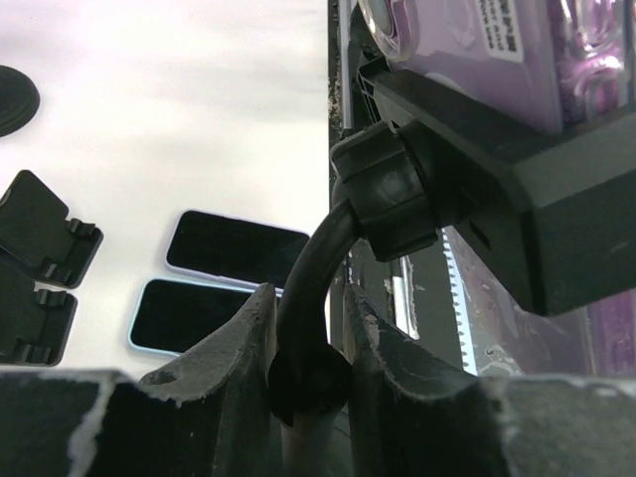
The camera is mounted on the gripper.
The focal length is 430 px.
Let me know the depth of the spot at (x=124, y=122). Answer in a sentence. The spot at (x=124, y=122) lies at roughly 532 mm from the camera.
is the spot at (x=167, y=382) closer than 100 mm to the camera
True or false? True.
Tell me if the spot at (x=596, y=79) is farther away than the spot at (x=112, y=105). True or false? False.
Figure out whether the spot at (x=265, y=40) or the spot at (x=464, y=307) is nearer the camera. Answer in a sentence. In the depth comparison of the spot at (x=464, y=307) and the spot at (x=265, y=40), the closer one is the spot at (x=464, y=307).
How far away does the spot at (x=348, y=102) sit from the point where this was shot? Answer in a sentence. The estimated depth of the spot at (x=348, y=102) from the camera is 595 mm.
Give the 3D distance separating the spot at (x=596, y=79) and the spot at (x=167, y=382). Answer in a sentence. The segment joining the spot at (x=596, y=79) and the spot at (x=167, y=382) has a length of 113 mm.
